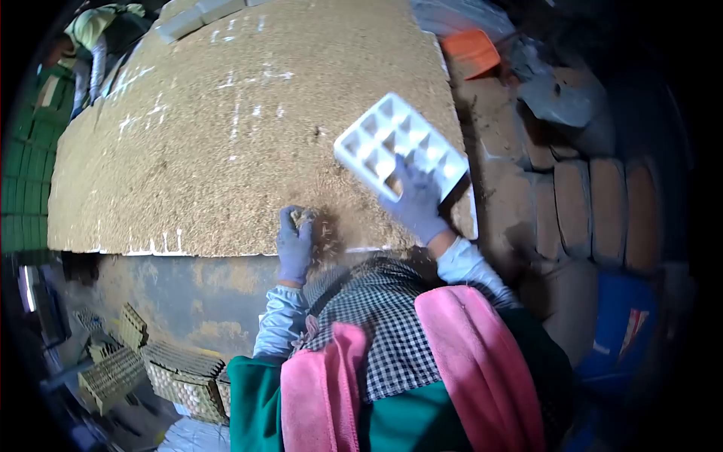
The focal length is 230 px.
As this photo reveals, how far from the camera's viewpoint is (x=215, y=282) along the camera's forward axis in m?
1.316

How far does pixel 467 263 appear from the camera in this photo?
0.359m

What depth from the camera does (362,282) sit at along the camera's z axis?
1.686 ft

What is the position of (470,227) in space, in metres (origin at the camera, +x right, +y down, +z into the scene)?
(0.316, 0.013, 0.559)

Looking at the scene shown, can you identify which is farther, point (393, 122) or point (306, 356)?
point (393, 122)

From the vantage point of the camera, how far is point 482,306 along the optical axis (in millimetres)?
234

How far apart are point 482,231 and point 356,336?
1.524 m

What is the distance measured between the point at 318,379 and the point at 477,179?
5.458 ft

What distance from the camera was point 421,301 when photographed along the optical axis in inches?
10.92

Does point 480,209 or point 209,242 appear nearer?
point 209,242

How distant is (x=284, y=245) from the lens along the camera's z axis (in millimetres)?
418

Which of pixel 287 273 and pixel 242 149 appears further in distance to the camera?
pixel 242 149

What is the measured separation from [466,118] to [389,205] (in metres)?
1.360

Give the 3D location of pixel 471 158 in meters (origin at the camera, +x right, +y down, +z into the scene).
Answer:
(0.860, -0.461, 1.452)

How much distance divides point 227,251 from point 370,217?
361 mm

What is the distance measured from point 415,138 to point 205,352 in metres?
1.788

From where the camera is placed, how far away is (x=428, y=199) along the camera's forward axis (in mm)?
407

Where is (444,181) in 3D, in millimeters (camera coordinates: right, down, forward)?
(201, -90, 470)

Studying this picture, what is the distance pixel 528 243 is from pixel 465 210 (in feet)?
3.961

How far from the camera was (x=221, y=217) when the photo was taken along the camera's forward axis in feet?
1.671

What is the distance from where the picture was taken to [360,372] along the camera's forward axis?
215mm

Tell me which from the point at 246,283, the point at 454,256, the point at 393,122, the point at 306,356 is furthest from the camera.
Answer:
the point at 246,283

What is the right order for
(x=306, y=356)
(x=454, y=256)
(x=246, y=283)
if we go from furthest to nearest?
(x=246, y=283), (x=454, y=256), (x=306, y=356)
